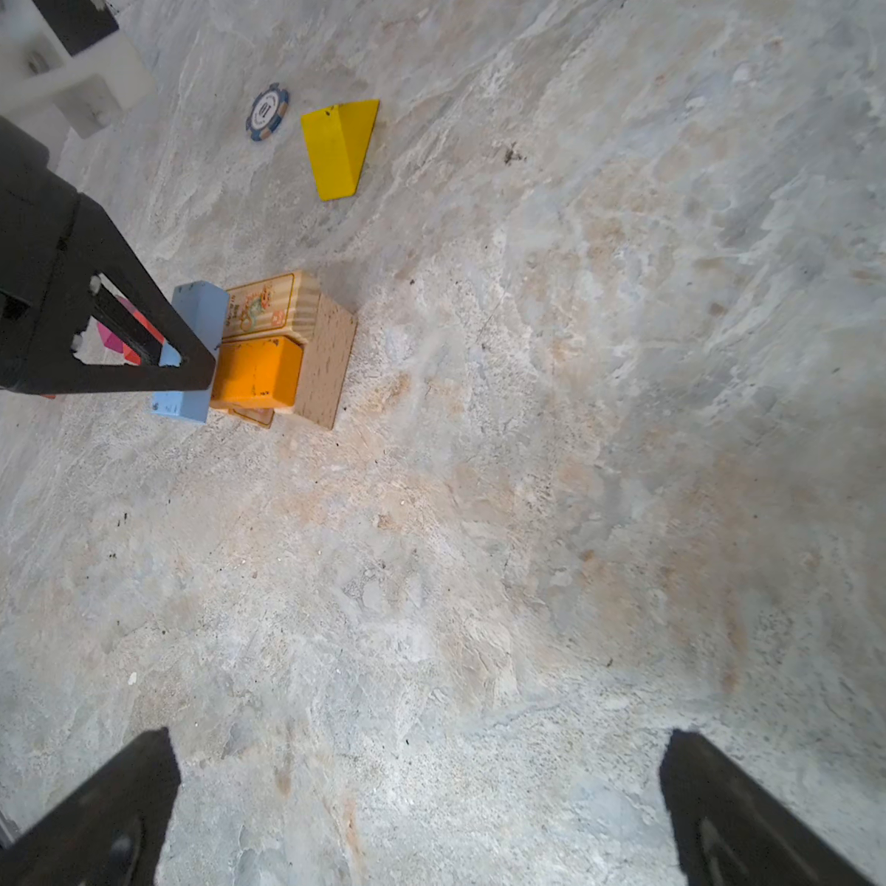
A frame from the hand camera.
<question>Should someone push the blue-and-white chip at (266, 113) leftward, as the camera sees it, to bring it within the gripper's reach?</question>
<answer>No</answer>
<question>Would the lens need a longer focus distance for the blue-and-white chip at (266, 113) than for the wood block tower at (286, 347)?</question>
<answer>Yes</answer>
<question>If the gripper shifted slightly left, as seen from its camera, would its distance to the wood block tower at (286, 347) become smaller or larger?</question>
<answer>Smaller</answer>
